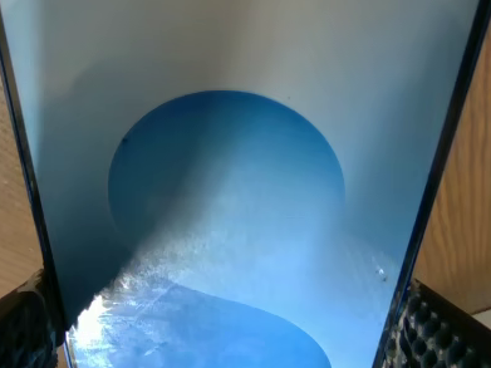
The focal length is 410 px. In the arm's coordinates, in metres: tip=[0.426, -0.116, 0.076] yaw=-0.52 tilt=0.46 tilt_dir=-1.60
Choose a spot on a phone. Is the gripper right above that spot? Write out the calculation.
Phone: at (237, 63)
Going straight down, the gripper lands at: (224, 300)
Error right in the image ≈ 0.006 m
Error up in the image ≈ 0.053 m
Image right, in the arm's axes = (cos(yaw), sin(yaw)) = (cos(-0.52), sin(-0.52)) = (0.868, -0.497)
Image up, in the arm's axes = (-sin(yaw), cos(yaw)) = (0.497, 0.868)
Move = error right × image right + error up × image up = 0.006 × (0.868, -0.497) + 0.053 × (0.497, 0.868) = (0.032, 0.043) m
Target = tip + move = (0.426, -0.116) + (0.032, 0.043) = (0.458, -0.073) m
Length of the move = √(0.032² + 0.043²) = 0.054 m
Lined up (within 0.02 m)? 0.054 ≥ 0.02, so no
